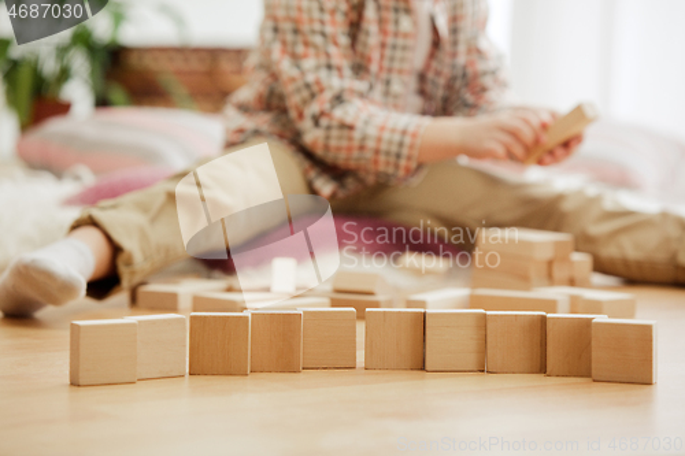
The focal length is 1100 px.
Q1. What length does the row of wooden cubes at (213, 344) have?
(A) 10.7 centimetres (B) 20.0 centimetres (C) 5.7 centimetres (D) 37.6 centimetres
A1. B

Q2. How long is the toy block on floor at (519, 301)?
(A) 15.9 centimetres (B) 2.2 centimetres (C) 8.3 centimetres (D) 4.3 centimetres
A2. C

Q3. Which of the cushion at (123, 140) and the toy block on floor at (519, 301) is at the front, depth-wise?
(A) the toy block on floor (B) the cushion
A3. A

